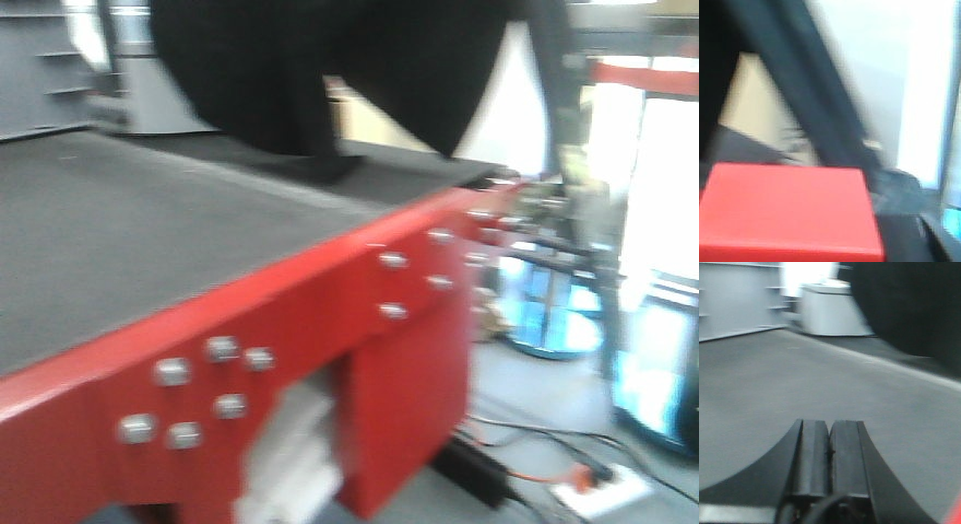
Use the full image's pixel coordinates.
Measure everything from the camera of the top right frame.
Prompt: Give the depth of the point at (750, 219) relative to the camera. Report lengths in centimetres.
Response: The depth is 9.4 centimetres.

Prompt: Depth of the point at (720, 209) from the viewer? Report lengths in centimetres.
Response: I'd estimate 9.6 centimetres.

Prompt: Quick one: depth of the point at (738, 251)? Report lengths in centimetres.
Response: Approximately 8.7 centimetres.

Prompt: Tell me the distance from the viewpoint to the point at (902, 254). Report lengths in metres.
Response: Its depth is about 0.096 metres.

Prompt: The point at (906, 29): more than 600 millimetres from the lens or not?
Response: Yes.

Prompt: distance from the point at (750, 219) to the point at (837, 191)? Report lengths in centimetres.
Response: Looks like 1.9 centimetres.

